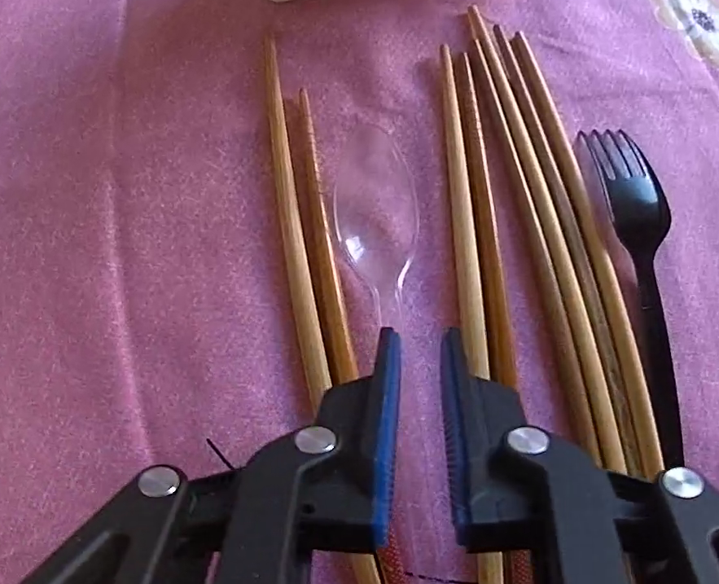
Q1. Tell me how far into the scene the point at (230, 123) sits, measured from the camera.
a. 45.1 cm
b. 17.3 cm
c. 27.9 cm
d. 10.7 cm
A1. b

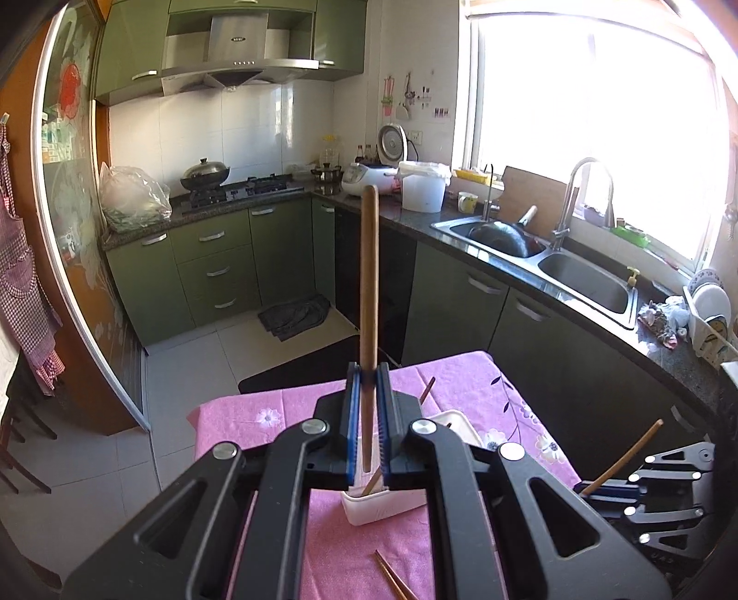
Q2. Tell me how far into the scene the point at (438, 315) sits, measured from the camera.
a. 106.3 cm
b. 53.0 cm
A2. a

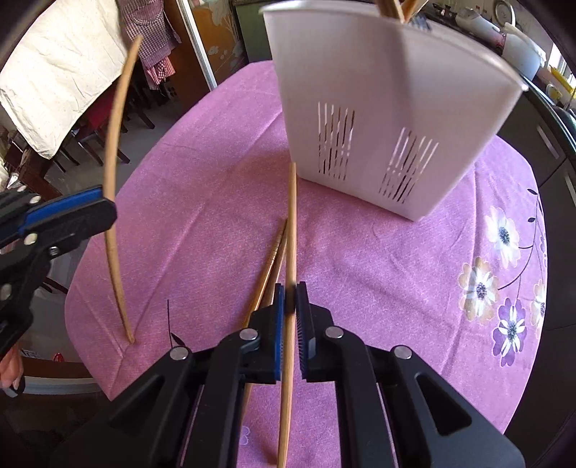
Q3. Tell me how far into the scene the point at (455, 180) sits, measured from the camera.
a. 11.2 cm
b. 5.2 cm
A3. a

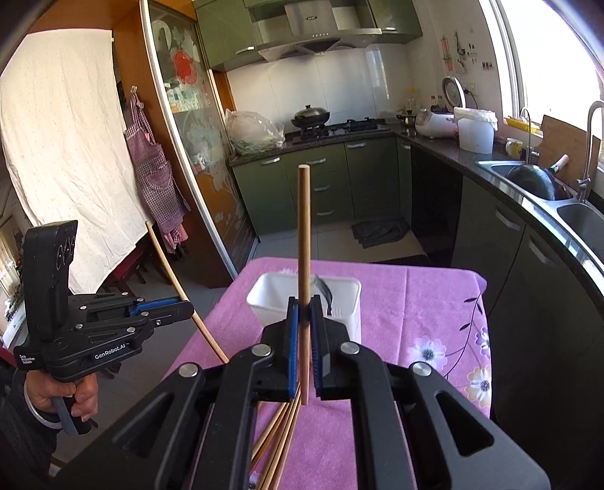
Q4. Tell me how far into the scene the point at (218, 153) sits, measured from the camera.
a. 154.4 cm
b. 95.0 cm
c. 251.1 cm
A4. a

